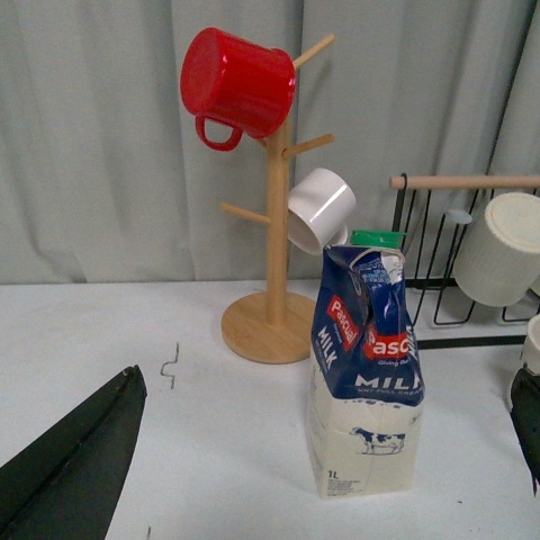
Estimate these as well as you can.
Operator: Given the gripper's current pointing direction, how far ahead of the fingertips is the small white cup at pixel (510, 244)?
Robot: 0.288 metres
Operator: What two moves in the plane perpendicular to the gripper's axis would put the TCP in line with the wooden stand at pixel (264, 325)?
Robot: left by 0.024 metres and down by 0.233 metres
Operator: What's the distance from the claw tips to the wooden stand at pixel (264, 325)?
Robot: 0.411 metres
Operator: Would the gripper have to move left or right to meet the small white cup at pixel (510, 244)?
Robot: right
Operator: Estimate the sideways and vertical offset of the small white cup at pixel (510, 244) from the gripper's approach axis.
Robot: right by 0.201 metres and down by 0.108 metres
